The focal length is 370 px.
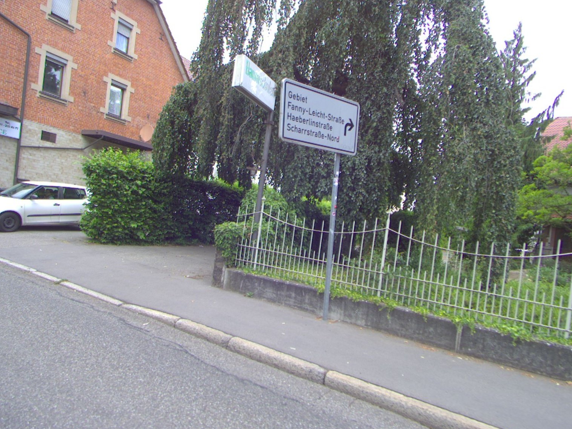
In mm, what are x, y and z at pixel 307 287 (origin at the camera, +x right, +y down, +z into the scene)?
(336, 1142, 5980)

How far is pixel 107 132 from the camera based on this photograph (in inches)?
689

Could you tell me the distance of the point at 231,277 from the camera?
21.9 ft

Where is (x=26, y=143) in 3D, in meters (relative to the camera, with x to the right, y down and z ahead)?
(-10.27, -2.69, 14.40)

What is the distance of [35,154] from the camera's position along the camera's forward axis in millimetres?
14725

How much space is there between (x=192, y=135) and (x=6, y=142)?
892 cm

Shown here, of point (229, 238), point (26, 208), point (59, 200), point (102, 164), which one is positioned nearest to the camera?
point (229, 238)

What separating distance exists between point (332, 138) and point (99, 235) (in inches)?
312

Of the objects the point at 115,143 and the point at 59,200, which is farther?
the point at 115,143

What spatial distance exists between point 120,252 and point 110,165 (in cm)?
248

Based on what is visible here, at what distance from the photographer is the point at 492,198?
21.6 feet

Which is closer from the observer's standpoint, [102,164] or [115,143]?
[102,164]

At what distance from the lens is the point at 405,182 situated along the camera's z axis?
12.8 metres

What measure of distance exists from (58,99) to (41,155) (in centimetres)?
235

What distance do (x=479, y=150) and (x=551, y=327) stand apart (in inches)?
118

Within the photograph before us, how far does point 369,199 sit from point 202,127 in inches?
169

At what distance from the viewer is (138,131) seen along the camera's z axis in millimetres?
18957

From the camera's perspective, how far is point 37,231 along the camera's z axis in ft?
37.0

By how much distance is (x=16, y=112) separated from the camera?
1338cm

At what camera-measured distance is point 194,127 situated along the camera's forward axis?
10.1 meters

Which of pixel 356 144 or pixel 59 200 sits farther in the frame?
pixel 59 200

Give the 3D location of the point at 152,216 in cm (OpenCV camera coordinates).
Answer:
(-410, 6, 1126)

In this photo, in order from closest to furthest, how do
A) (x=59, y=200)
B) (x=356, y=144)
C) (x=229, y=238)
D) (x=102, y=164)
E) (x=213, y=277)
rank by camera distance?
(x=356, y=144), (x=229, y=238), (x=213, y=277), (x=102, y=164), (x=59, y=200)
